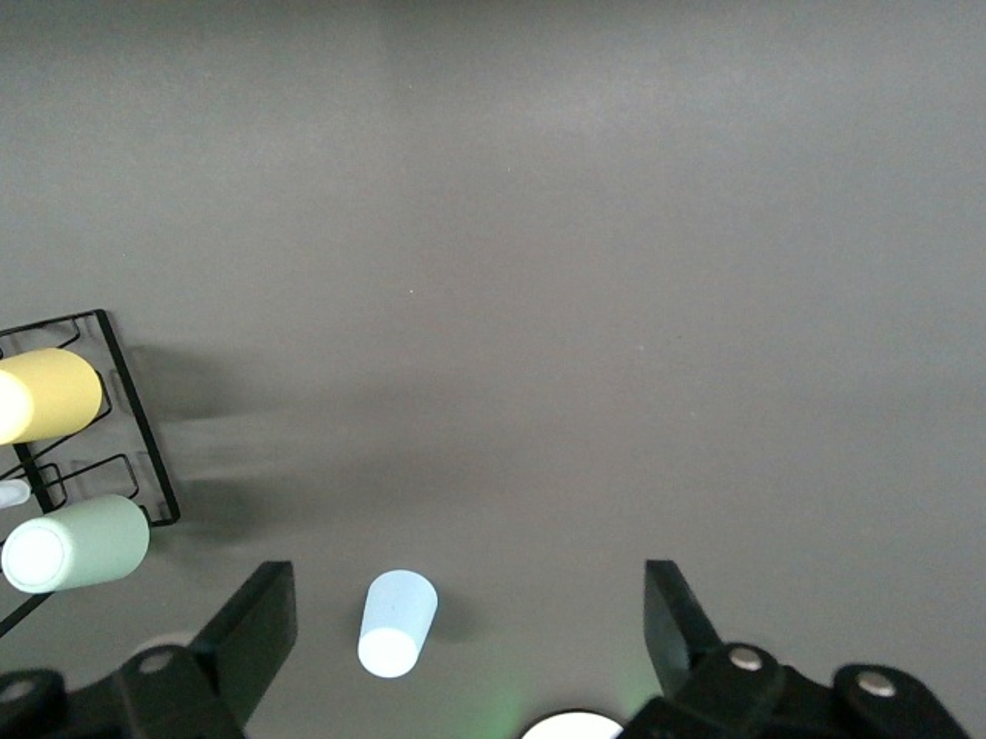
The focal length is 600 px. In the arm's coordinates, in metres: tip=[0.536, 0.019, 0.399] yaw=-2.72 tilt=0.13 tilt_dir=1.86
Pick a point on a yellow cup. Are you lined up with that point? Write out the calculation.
Yellow cup: at (50, 385)
Where the gripper would land: (488, 329)
Error right in the image ≈ -0.337 m
Error up in the image ≈ -0.021 m
Image right, in the arm's axes = (cos(yaw), sin(yaw)) = (cos(-2.72), sin(-2.72)) = (-0.912, -0.409)
Image up, in the arm's axes = (-sin(yaw), cos(yaw)) = (0.409, -0.912)
Move = error right × image right + error up × image up = -0.337 × (-0.912, -0.409) + (-0.021) × (0.409, -0.912) = (0.299, 0.157) m
New position = tip + move = (0.536, 0.019) + (0.299, 0.157) = (0.835, 0.176) m
Distance to move = √(0.299² + 0.157²) = 0.338 m
Lined up (within 0.02 m)? 0.338 ≥ 0.02, so no
